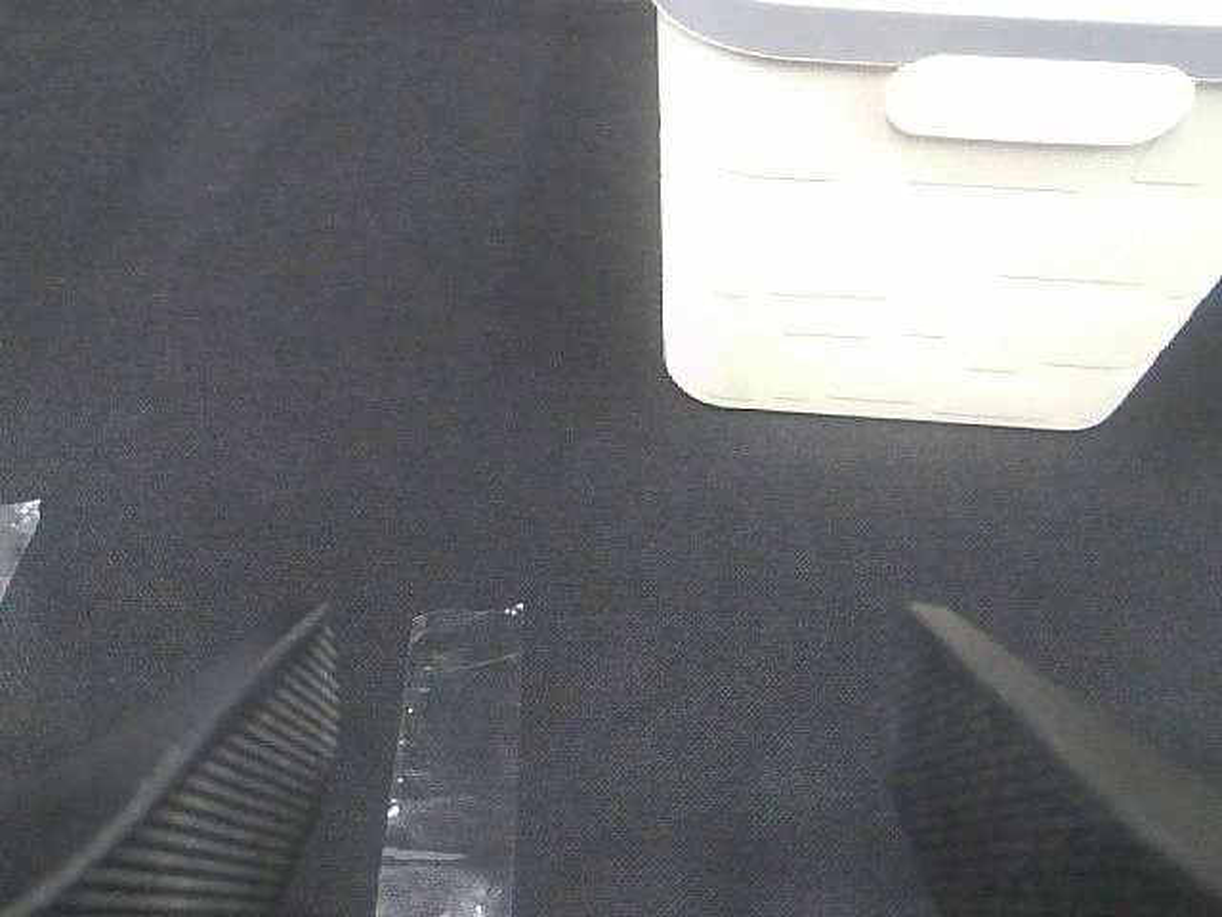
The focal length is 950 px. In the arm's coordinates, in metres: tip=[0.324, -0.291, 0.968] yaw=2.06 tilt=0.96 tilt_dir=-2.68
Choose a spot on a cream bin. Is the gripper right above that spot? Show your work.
Cream bin: pixel (917, 230)
Going straight down, the gripper lands: below the image
Error right in the image ≈ 0.116 m
Error up in the image ≈ 0.200 m
Image right, in the arm's axes = (cos(yaw), sin(yaw)) = (cos(2.06), sin(2.06)) = (-0.470, 0.883)
Image up, in the arm's axes = (-sin(yaw), cos(yaw)) = (-0.883, -0.470)
Move = error right * image right + error up * image up = 0.116 * (-0.470, 0.883) + 0.200 * (-0.883, -0.470) = (-0.231, 0.008) m
Goal = tip + move = (0.324, -0.291) + (-0.231, 0.008) = (0.093, -0.283) m
Distance to move = sqrt((-0.231)^2 + 0.008^2) = 0.231 m
Lined up (within 0.02 m)? 0.231 >= 0.02, so no
